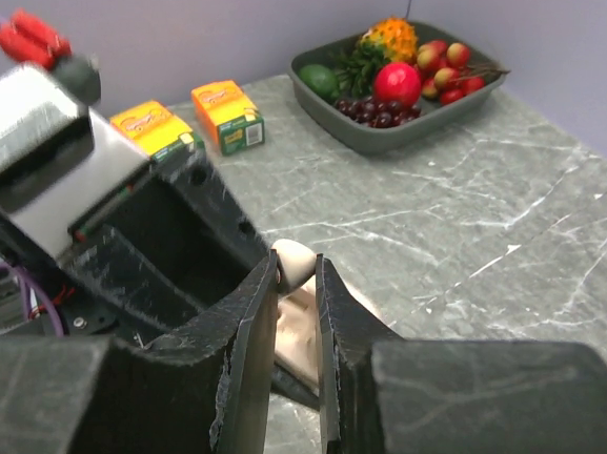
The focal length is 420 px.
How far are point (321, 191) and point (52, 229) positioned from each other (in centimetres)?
44.4

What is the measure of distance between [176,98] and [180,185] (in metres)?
0.63

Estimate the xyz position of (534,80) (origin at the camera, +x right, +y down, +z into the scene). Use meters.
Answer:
(0.414, -0.262, 0.720)

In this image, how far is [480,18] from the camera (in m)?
0.76

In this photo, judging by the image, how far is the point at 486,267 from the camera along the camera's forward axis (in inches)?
20.58

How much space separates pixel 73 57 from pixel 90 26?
54.5 centimetres

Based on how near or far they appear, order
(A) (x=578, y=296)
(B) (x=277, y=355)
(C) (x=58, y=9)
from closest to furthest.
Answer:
1. (B) (x=277, y=355)
2. (A) (x=578, y=296)
3. (C) (x=58, y=9)

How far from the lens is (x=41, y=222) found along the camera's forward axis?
0.546 feet

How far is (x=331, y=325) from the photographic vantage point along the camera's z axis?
0.285 ft

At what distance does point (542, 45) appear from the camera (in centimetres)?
68.2

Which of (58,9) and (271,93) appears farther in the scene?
(271,93)

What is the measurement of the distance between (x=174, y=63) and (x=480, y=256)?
572 millimetres

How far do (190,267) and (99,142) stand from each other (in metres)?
0.07

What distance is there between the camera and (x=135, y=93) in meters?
0.69

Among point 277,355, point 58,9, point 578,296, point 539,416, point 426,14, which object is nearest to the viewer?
point 539,416

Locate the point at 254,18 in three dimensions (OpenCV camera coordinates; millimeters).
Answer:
(-87, -366, 715)

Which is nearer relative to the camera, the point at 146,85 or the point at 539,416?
the point at 539,416

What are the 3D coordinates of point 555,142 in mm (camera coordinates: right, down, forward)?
(430, -144, 688)

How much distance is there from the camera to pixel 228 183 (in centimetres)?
59.5

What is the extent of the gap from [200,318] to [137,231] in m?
0.10

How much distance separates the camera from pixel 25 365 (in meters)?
0.03

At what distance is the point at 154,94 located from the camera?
71.4 cm
